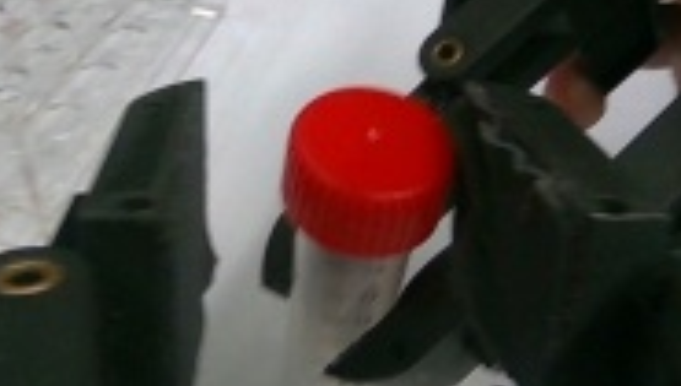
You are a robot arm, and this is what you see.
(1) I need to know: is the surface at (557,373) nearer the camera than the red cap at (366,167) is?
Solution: yes
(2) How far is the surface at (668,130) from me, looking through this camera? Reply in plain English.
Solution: 114 mm from the camera.
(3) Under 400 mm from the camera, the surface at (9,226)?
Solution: yes
